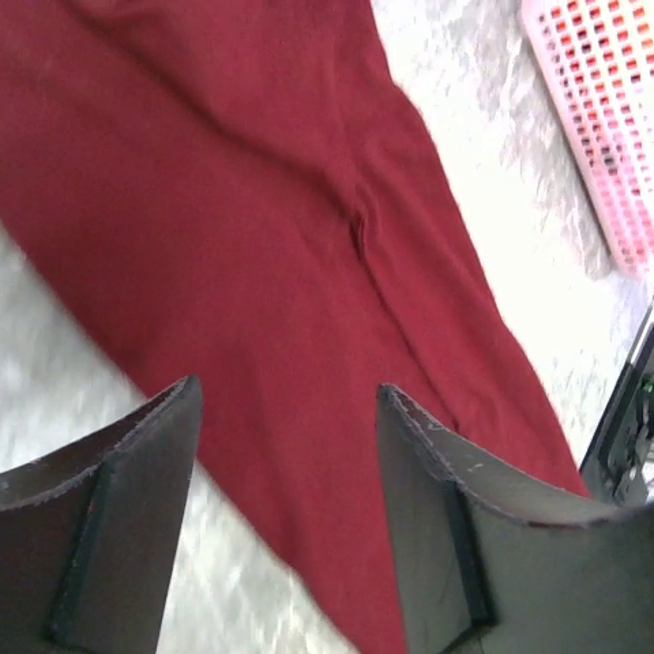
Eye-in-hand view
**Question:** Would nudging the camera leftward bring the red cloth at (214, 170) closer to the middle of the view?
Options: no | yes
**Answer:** yes

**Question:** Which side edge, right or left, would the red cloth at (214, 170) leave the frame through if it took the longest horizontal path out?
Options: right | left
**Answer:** right

